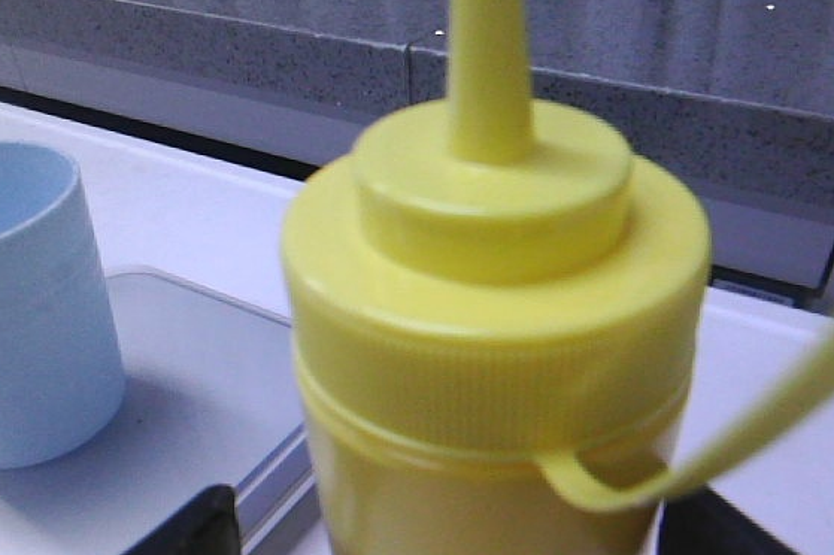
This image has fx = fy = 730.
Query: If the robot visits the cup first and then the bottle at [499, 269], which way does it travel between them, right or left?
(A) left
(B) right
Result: (B) right
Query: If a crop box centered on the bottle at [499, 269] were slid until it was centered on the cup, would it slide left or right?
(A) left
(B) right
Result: (A) left
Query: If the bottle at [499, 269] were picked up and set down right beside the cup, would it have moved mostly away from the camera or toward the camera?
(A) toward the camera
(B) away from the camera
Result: (B) away from the camera
